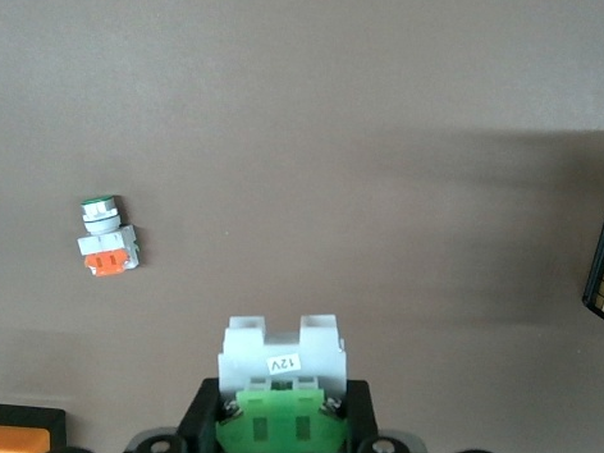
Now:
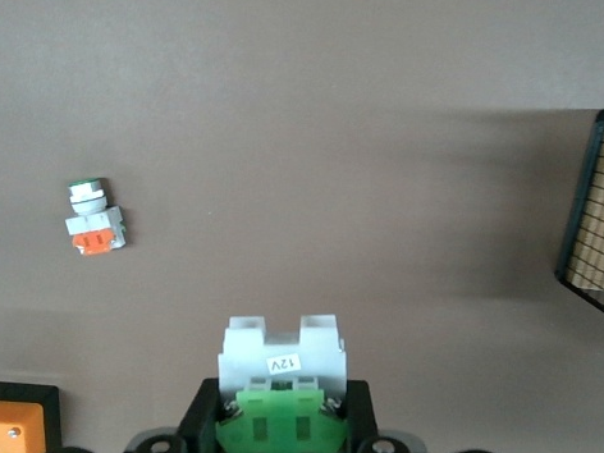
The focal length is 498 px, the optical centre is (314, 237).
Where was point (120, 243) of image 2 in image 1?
[134, 264]
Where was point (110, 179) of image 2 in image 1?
[125, 197]
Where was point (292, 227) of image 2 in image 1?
[312, 248]
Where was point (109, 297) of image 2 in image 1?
[120, 318]
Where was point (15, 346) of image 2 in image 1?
[22, 368]
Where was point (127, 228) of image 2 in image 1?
[141, 248]
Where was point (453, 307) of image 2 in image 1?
[477, 332]
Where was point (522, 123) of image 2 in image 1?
[552, 144]
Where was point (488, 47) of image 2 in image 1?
[518, 66]
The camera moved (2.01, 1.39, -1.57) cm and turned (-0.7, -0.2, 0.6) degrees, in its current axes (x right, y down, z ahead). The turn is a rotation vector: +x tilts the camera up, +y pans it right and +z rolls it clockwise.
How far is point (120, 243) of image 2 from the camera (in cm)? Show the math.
Match in image 1: (134, 264)
Lens distortion: small
With the camera's turn undone = (134, 264) rotated by (0.7, 0.2, -0.6) degrees = (136, 260)
Parallax in y = 260 - 243 = 17 px
Pixels from centre = 260 - 237 = 23 px
Depth = (focal length * move down - pixels from centre * move ahead) / parallax = (498 * 1.39 - 23 * (-1.57)) / 17 = (692.22 - (-36.11)) / 17 = 728.33 / 17 = 42.8 cm
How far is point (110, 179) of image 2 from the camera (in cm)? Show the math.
Match in image 1: (125, 197)
Lens distortion: small
With the camera's turn undone = (125, 197) rotated by (0.7, 0.2, -0.6) degrees = (126, 193)
Parallax in x = 126 - 110 = 16 px
Pixels from centre = 126 - 314 = -188 px
Depth = (focal length * move right - pixels from centre * move ahead) / parallax = (498 * 2.01 - (-188) * (-1.57)) / 16 = (1000.98 - 295.16) / 16 = 705.82 / 16 = 44.1 cm
